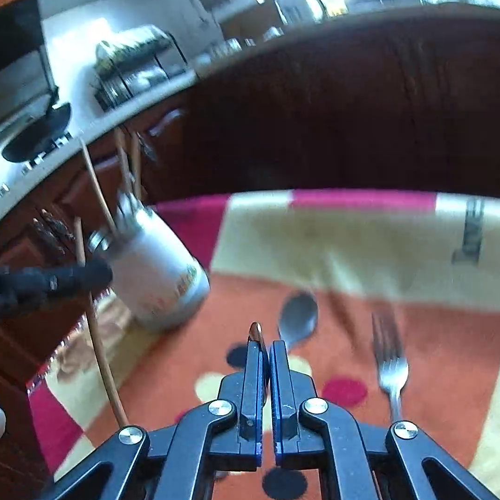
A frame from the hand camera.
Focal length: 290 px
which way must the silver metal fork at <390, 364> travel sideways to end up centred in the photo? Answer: left
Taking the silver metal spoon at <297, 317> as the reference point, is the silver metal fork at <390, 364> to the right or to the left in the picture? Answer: right
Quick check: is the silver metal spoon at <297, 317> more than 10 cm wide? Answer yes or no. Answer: no
